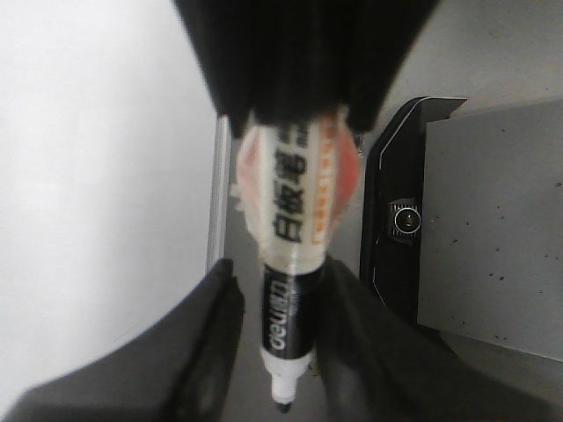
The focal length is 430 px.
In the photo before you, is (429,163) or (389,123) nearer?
(429,163)

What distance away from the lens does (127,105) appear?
11.42 inches

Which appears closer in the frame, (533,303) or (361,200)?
(533,303)

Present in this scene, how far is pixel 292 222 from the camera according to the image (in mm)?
94

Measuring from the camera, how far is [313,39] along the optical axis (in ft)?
0.217

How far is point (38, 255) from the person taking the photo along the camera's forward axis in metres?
0.246

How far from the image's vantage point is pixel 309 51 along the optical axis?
6.8cm

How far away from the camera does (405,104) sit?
102.7 centimetres

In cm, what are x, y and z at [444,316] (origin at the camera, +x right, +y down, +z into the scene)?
(26.7, 20.6, 71.4)

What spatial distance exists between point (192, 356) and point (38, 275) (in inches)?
8.46

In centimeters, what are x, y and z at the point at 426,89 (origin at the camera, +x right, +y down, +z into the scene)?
(34.8, -24.7, 104.8)

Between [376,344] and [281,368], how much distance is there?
4.3cm

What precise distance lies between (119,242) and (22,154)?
0.263ft

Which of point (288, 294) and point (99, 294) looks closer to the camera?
point (288, 294)

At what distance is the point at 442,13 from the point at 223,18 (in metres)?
1.144

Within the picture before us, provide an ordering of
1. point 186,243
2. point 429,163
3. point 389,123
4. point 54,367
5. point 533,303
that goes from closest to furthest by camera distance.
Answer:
point 54,367 < point 186,243 < point 533,303 < point 429,163 < point 389,123

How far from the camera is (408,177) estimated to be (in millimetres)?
893

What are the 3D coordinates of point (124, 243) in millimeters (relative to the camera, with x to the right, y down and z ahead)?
(-106, 35, 290)

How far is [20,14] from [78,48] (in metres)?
0.034

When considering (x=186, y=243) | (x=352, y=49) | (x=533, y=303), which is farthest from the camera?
(x=533, y=303)

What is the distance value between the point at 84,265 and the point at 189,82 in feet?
0.506

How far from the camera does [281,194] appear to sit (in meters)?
0.091

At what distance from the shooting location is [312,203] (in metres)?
0.092
